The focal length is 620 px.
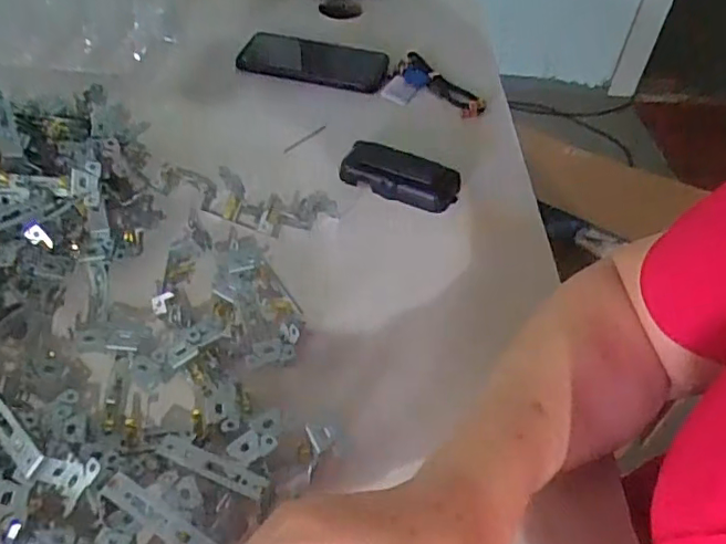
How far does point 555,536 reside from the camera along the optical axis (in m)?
0.341

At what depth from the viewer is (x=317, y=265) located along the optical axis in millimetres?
493

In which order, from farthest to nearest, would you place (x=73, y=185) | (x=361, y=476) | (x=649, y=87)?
(x=649, y=87) > (x=73, y=185) > (x=361, y=476)

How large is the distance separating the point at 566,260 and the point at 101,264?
827mm

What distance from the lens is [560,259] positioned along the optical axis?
1.085m

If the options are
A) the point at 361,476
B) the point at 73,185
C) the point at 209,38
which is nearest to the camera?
the point at 361,476

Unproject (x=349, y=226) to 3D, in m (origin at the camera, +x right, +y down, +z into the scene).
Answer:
(-0.012, -0.040, 0.533)

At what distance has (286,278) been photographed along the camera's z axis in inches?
18.61

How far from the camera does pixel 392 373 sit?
0.436 m

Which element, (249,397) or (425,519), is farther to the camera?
(249,397)

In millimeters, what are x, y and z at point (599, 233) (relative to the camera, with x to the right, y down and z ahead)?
(412, -67, 1074)

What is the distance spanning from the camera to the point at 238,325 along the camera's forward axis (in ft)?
1.464

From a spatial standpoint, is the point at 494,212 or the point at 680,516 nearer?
the point at 680,516

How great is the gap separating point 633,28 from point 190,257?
2.336 metres

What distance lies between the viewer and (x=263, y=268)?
46.7 centimetres

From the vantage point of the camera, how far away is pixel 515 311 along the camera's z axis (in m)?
0.482

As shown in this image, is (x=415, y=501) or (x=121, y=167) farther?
(x=121, y=167)

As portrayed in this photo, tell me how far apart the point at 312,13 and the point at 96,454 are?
689 millimetres

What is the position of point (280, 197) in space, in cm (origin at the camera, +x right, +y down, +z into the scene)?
(-7.4, -6.7, 55.1)

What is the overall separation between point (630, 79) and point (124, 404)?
8.358ft

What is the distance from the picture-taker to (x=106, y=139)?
509 mm

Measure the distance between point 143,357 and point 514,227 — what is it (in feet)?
1.074

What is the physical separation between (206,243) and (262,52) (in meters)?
0.329
